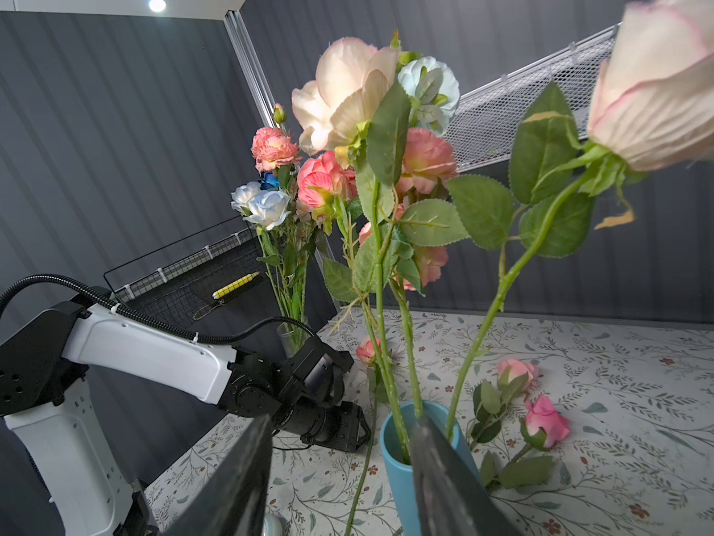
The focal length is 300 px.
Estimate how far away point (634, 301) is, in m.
0.566
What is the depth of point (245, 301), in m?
0.897
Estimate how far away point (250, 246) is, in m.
0.889
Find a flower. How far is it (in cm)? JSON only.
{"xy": [687, 99], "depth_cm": 10.5}
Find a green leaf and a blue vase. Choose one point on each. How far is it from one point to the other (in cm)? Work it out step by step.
Green leaf: pixel (481, 198), depth ≈ 16.8 cm
Blue vase: pixel (401, 483), depth ≈ 24.6 cm
Difference in the image plane ≈ 20.5 cm
Depth difference = 24.6 - 16.8 = 7.8 cm
Distance = sqrt(difference in the image plane^2 + depth difference^2) = sqrt(20.5^2 + 7.8^2) = 21.9 cm
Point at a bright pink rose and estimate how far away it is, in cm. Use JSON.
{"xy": [273, 149], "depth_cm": 53.3}
